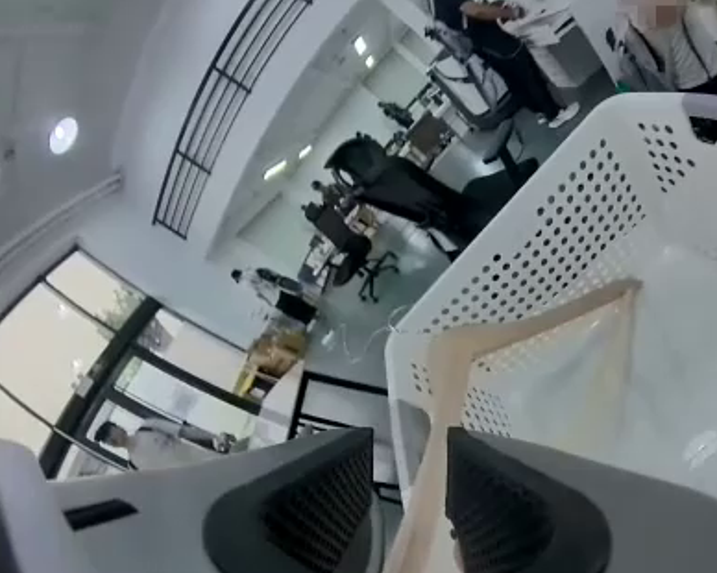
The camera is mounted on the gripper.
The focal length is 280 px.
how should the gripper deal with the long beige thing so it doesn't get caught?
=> keep a gentle but steady grip on it and lift it clear of the basket's rim before moving sideways.
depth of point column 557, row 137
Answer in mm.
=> 1696 millimeters
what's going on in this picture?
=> a gripper with black fingertips is at a white plastic basket with a long beige strip-like item between its fingers, in a tilted view of an office with desks, chairs and a few people.
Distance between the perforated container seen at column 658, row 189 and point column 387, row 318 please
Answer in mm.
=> 2462 millimeters
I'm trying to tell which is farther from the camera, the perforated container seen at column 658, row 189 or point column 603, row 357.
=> Point column 603, row 357
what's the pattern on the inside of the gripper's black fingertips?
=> they have a fine grid-like texture.
